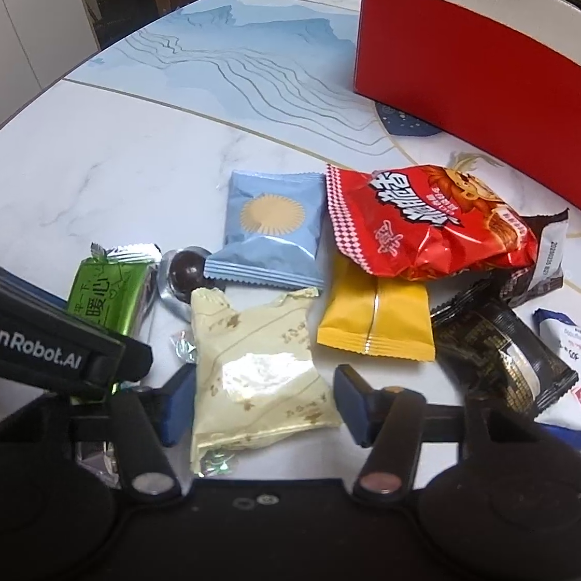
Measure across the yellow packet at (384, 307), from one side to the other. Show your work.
Real size ≈ 3.7 cm
Edges: (373, 355), (391, 278)
Size in pixels = √((391 - 373)² + (355 - 278)²) = 79 px
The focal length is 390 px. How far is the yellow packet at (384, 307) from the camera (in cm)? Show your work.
Distance = focal length · real size / size in pixels = 390 · 3.7 / 79 = 18.3 cm
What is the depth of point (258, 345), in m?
0.146
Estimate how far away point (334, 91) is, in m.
0.294
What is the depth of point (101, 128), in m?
0.288
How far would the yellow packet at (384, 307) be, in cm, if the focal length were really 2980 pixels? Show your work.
Distance = focal length · real size / size in pixels = 2980 · 3.7 / 79 = 139.6 cm
